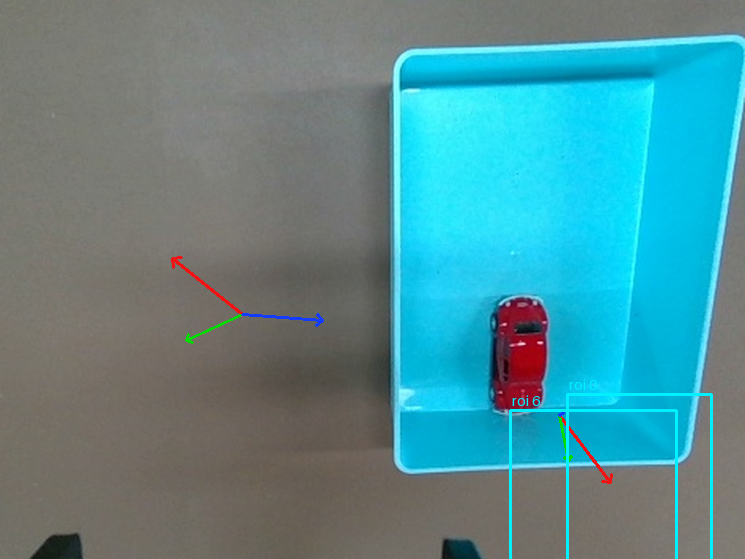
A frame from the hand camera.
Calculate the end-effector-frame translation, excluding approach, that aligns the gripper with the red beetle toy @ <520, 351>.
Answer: 20.1 centimetres right, 0.0 centimetres up
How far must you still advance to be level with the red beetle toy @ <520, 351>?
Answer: Around 37.1 centimetres
